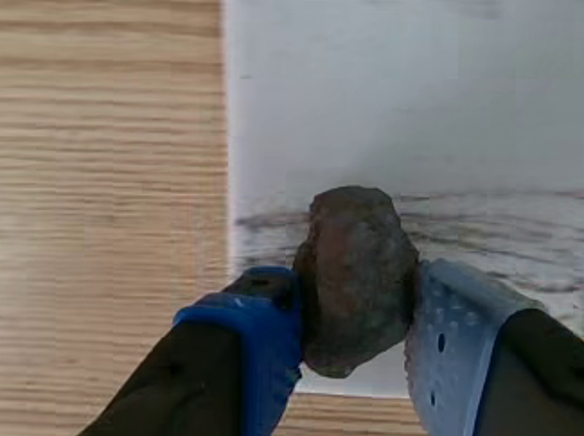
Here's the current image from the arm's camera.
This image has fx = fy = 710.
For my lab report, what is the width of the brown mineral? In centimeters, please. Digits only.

2.1

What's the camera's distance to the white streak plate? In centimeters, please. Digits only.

10.2

